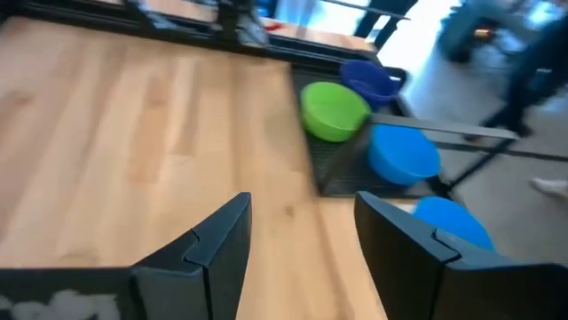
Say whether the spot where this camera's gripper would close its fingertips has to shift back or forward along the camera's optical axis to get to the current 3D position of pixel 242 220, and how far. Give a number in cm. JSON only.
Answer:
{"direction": "back", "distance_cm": 2.3}

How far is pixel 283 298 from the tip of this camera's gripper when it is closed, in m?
0.250

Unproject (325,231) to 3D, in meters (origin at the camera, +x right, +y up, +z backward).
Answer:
(0.057, -0.098, -0.387)

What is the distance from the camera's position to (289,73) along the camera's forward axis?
1.989 ft

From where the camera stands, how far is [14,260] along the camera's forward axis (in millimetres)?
274

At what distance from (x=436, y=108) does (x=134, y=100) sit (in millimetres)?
2497

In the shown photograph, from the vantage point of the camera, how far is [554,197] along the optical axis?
2.042 metres

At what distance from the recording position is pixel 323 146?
0.486m

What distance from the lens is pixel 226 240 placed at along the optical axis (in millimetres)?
70

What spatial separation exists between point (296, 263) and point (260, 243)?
0.165 ft

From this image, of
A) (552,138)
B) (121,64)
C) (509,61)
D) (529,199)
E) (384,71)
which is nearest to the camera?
(121,64)

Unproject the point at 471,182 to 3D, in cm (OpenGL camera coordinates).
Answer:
(125.7, -16.1, -190.0)

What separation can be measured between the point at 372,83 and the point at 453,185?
0.270 m

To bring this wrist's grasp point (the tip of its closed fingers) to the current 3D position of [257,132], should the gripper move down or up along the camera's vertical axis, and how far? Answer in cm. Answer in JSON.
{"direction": "up", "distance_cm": 6.0}

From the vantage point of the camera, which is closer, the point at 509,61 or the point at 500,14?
the point at 500,14

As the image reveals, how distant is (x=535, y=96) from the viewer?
6.307 feet

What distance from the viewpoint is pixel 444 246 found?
6.6 centimetres

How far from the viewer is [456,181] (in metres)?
0.459

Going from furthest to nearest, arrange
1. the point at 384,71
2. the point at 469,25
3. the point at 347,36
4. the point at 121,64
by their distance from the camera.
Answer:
the point at 469,25 > the point at 347,36 > the point at 384,71 > the point at 121,64

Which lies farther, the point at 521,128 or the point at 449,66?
the point at 449,66

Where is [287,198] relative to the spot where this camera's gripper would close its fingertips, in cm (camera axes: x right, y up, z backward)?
(-0.5, -3.8, -29.5)

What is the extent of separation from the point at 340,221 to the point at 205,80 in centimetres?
34.0

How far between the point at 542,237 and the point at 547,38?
1.221m

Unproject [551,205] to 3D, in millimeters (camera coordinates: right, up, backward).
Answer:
(1863, -328, -1975)

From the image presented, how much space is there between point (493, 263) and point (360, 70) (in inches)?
23.96

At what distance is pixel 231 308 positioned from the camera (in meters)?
0.079
